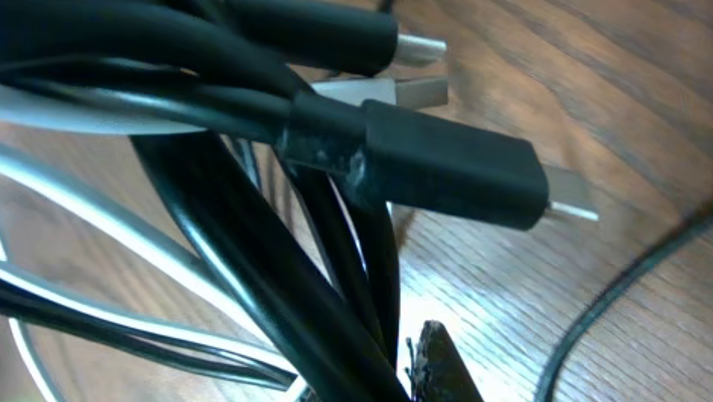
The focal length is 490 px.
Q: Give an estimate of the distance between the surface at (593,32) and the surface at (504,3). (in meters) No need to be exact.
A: 0.03 meters or so.
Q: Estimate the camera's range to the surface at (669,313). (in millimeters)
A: It's about 151 millimeters away.
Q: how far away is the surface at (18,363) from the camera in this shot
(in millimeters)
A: Roughly 329 millimeters from the viewpoint.
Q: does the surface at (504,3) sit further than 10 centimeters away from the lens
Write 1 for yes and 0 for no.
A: 1
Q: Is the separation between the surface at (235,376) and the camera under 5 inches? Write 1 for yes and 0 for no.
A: 0
